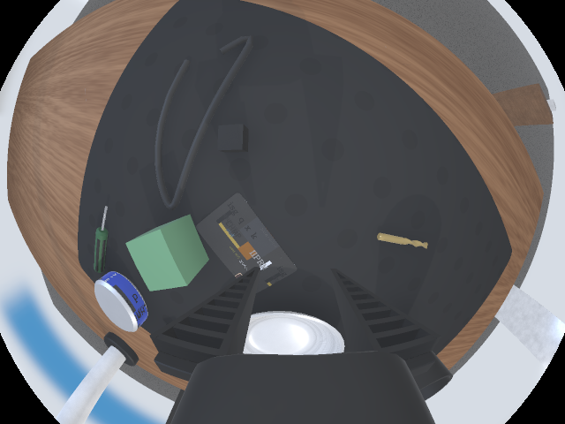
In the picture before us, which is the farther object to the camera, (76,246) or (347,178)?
(76,246)

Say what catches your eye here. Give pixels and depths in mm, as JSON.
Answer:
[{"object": "screwdriver", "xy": [101, 246], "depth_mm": 158}, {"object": "card", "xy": [244, 242], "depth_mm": 162}, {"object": "can", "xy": [121, 301], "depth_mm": 151}, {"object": "bowl", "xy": [290, 335], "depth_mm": 182}, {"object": "cube", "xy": [169, 254], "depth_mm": 118}]

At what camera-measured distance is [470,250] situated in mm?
158

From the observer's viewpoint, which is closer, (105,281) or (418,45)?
(418,45)

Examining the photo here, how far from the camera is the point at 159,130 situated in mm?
137

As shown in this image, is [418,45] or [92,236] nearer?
[418,45]

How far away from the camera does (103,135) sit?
143 mm

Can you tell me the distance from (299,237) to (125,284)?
0.22 metres

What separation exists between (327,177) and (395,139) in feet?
0.24

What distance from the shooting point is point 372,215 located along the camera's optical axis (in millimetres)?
154

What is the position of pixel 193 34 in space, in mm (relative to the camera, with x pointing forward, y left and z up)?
(119, 90, 180)

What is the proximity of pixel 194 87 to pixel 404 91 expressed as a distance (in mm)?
193

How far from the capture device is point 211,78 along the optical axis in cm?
13.2

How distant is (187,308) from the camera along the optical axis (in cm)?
18.5

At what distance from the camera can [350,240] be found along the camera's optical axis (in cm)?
15.9

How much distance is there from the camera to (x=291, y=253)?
164mm

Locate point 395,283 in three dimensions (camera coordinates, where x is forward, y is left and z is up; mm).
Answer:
(168, -119, -76)

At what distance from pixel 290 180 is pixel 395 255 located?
0.12m
